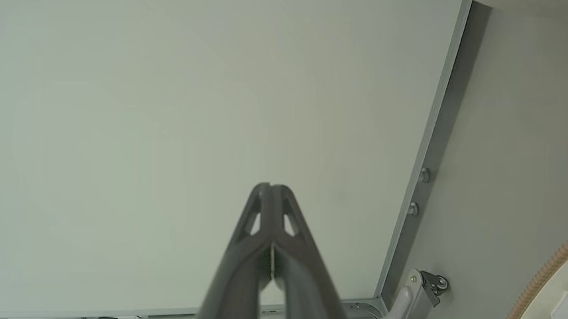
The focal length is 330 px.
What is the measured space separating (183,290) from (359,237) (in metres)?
0.484

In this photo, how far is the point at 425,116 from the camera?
709mm

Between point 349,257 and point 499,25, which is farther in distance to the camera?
point 349,257

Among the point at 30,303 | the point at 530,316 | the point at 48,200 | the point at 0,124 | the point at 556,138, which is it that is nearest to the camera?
the point at 530,316

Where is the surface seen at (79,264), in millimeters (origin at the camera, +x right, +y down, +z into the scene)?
(-502, 259, 750)

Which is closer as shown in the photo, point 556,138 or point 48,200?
point 556,138

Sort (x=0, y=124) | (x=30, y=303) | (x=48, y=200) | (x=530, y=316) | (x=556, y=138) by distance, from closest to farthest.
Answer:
(x=530, y=316), (x=556, y=138), (x=0, y=124), (x=48, y=200), (x=30, y=303)

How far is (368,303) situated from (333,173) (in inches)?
17.94

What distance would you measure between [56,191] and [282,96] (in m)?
0.519

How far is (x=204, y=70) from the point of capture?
1.981 feet

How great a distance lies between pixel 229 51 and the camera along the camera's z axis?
1.953 ft

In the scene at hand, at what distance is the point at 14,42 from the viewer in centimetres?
51.7

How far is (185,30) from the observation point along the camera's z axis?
568 mm

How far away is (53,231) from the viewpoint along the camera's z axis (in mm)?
697

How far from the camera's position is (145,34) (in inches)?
21.98

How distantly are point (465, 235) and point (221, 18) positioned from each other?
0.659 meters

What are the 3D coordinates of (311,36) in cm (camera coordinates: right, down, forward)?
(5.0, -22.5, 60.3)

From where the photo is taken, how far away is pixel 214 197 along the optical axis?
2.390ft

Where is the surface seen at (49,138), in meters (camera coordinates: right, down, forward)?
(-0.459, -0.041, 0.599)

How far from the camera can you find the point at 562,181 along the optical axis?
0.505 metres

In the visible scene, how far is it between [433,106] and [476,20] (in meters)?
0.189

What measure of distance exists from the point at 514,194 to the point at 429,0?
37.6 cm

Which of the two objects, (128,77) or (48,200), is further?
(48,200)
